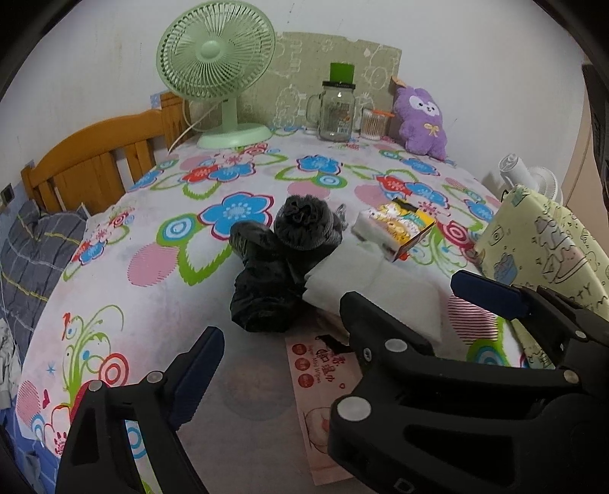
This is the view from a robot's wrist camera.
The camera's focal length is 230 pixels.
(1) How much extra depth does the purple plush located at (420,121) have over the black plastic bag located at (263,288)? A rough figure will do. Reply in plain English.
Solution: Along the optical axis, the purple plush located at (420,121) is offset behind the black plastic bag located at (263,288) by 30 centimeters.
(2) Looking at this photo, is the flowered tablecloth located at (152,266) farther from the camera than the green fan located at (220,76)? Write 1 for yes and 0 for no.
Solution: 0
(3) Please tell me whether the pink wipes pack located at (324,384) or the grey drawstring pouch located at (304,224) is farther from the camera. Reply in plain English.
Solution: Comparing the pink wipes pack located at (324,384) with the grey drawstring pouch located at (304,224), the object at greater depth is the grey drawstring pouch.
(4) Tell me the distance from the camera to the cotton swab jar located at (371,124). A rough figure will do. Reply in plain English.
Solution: Relative to the camera, the cotton swab jar located at (371,124) sits at a depth of 49 centimeters.
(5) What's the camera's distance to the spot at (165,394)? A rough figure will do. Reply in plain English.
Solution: In this image, the depth of the spot at (165,394) is roughly 6 centimeters.
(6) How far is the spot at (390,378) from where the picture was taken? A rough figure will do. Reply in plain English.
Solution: The camera sees the spot at (390,378) at a depth of 6 centimeters.
